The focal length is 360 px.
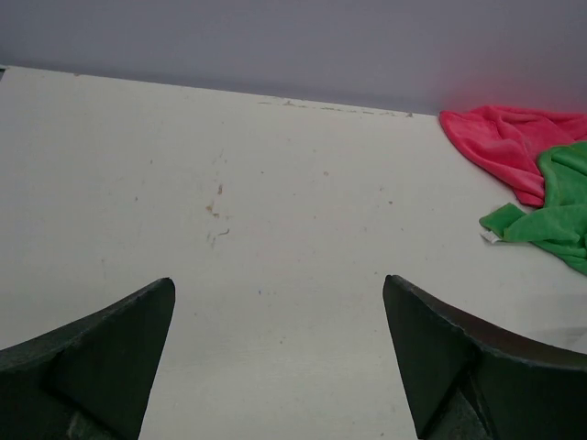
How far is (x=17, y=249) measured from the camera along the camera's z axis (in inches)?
15.44

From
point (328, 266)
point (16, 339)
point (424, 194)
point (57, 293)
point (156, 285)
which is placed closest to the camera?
point (156, 285)

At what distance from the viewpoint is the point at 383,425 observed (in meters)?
0.386

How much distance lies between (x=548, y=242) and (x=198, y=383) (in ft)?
1.810

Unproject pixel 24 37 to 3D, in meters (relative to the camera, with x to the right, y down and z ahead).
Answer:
(-0.383, -0.259, 0.494)

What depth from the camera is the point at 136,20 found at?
488 mm

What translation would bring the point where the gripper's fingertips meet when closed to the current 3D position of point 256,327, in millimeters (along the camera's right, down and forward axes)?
(-41, 95, 260)

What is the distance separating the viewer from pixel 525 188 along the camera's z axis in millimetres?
602

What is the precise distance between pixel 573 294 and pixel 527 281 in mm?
78

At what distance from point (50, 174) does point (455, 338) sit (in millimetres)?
512

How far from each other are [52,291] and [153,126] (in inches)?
10.32

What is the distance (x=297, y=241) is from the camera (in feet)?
1.564

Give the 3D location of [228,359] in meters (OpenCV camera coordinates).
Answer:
(-0.076, 0.148, 0.384)

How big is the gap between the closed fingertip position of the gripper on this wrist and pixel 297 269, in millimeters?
311

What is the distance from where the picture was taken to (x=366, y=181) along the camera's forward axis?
557 millimetres

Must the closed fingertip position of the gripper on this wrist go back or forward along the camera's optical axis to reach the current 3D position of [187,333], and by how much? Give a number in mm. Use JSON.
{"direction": "forward", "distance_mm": 240}

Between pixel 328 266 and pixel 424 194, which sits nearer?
pixel 328 266

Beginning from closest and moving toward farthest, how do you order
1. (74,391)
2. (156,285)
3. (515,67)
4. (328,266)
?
1. (74,391)
2. (156,285)
3. (328,266)
4. (515,67)

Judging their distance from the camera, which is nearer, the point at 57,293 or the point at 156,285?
the point at 156,285

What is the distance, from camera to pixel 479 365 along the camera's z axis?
7.4 centimetres

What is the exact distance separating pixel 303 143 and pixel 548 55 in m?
0.461

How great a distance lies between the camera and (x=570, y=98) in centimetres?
71.1

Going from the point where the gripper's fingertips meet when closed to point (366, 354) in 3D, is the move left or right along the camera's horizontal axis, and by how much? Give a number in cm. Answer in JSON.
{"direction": "right", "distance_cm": 8.7}

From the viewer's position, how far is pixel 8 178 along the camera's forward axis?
1.415ft

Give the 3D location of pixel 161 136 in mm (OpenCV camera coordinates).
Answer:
(-199, -125, 514)

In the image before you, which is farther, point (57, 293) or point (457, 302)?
point (457, 302)

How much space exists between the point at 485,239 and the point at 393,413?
308mm
